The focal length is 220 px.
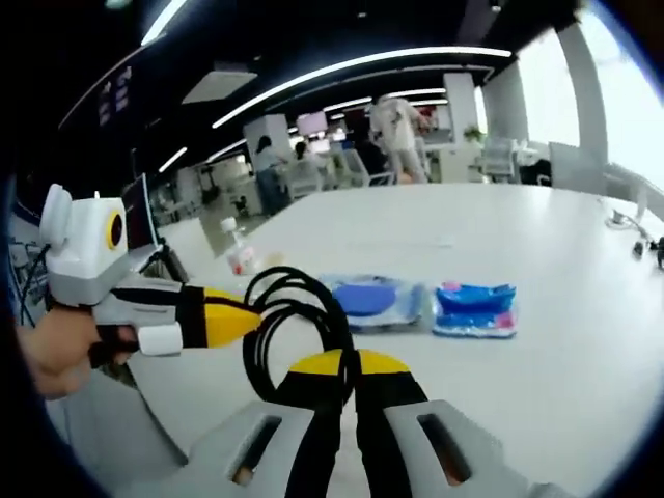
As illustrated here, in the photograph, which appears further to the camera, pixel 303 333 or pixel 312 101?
pixel 312 101

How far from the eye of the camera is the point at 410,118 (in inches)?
85.30

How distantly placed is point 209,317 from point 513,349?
34.4 cm

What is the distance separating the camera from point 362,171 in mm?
2308

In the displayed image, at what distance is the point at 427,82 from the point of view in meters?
4.027

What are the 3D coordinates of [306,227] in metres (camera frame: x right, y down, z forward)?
(-0.134, -0.090, 0.754)

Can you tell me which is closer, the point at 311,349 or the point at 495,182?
the point at 311,349

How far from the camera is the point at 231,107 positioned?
3782mm

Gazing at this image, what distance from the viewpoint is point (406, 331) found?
0.982ft

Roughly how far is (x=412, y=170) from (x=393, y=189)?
179.7 centimetres

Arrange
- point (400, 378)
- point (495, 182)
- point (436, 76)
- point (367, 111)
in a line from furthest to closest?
point (436, 76)
point (367, 111)
point (495, 182)
point (400, 378)

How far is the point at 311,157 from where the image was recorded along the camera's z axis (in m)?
2.912

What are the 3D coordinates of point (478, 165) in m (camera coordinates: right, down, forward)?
(1.899, -1.254, 2.534)

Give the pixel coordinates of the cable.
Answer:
(296,322)

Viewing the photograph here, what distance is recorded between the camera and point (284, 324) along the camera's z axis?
362 mm

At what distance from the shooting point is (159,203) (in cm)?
395.3

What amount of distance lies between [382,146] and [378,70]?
10.271 ft

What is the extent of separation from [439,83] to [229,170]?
5.907 metres

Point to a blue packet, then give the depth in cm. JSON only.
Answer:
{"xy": [474, 308], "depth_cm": 27.8}
